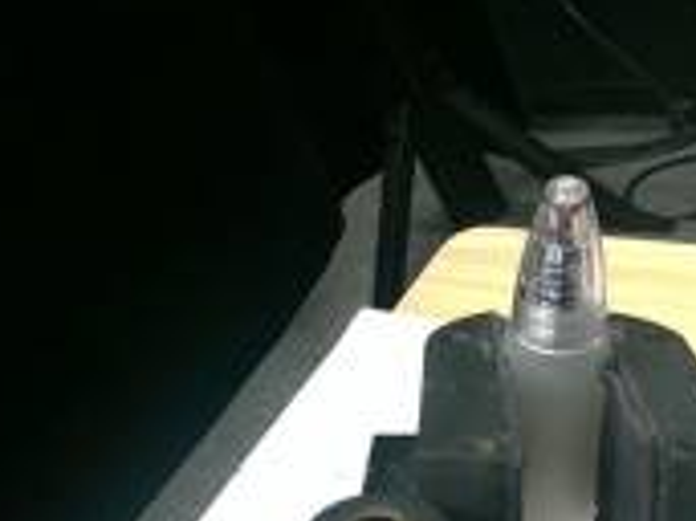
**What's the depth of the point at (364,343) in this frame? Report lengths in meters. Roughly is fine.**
0.50 meters

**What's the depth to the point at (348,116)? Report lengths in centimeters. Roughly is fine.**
163 centimeters

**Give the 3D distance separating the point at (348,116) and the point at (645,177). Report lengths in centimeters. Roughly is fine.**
54 centimeters

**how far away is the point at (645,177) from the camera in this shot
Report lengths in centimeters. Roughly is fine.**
152 centimeters

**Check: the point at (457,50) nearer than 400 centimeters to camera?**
Yes

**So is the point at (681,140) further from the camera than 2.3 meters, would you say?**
No

